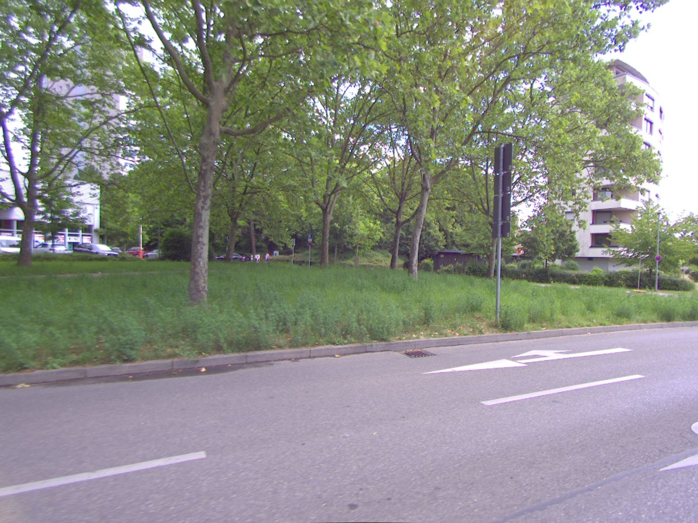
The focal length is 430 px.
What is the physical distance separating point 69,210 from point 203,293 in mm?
29177

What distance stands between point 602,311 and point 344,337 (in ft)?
25.5

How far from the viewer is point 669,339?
8.86 m

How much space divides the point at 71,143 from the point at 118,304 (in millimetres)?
18845

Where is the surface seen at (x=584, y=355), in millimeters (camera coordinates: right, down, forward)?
(3940, 1519, 7016)

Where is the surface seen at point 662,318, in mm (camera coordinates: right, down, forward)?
(8621, 1510, 11441)

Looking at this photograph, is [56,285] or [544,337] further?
[56,285]

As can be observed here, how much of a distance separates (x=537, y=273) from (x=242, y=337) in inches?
1475

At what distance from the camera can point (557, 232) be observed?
123 feet

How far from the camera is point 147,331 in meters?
6.83

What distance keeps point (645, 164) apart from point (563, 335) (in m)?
13.3

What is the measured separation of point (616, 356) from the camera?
7.01 m

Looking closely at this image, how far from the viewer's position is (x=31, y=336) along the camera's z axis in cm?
557

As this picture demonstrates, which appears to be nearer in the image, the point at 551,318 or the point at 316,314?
the point at 316,314

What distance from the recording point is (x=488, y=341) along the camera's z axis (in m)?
8.32

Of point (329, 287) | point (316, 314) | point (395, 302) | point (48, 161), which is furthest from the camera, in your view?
point (48, 161)

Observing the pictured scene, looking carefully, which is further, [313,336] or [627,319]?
[627,319]

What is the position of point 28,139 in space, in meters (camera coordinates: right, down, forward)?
(-19.04, -6.96, 26.44)

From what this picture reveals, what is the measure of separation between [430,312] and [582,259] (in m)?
51.7

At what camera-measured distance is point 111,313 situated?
749 cm

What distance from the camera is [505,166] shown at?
9.54 meters

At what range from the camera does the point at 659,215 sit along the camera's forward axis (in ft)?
111

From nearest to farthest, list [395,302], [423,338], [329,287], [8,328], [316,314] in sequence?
[8,328] → [423,338] → [316,314] → [395,302] → [329,287]
